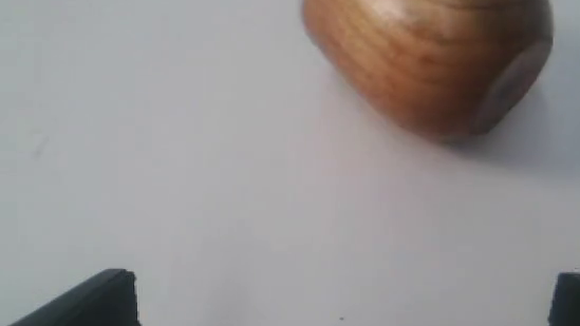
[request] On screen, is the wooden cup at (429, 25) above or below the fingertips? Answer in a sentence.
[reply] In the image, the wooden cup at (429, 25) is above the fingertips.
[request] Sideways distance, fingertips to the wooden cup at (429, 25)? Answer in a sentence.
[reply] The left/right displacement of the wooden cup at (429, 25) relative to the tool tip is 27 mm right.
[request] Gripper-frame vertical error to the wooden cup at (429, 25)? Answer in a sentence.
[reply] To line the gripper up with the wooden cup at (429, 25) in its own frame, it must move 55 mm up.
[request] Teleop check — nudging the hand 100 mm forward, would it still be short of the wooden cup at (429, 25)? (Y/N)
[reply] N.
